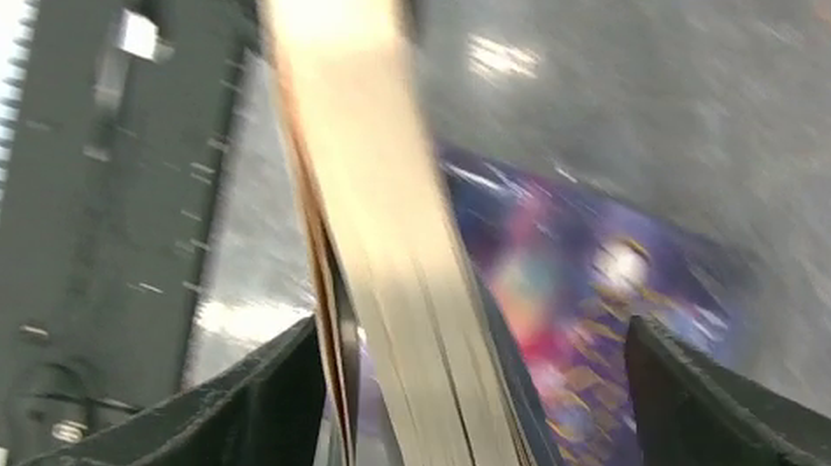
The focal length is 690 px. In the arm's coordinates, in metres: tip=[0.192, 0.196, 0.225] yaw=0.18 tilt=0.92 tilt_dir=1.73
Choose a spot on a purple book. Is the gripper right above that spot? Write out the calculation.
Purple book: pixel (568, 260)
Going straight down, the gripper lands at: (477, 344)
Gap right in the image ≈ 0.048 m
Gap up in the image ≈ 0.025 m
Image right, in the arm's axes = (cos(yaw), sin(yaw)) = (cos(0.18), sin(0.18)) = (0.984, 0.179)
Image up, in the arm's axes = (-sin(yaw), cos(yaw)) = (-0.179, 0.984)
Move = gap right × image right + gap up × image up = 0.048 × (0.984, 0.179) + 0.025 × (-0.179, 0.984) = (0.043, 0.033) m
Target = tip + move = (0.192, 0.196) + (0.043, 0.033) = (0.235, 0.229) m
Distance to move = √(0.043² + 0.033²) = 0.054 m
Lined up (within 0.02 m)? 0.054 ≥ 0.02, so no
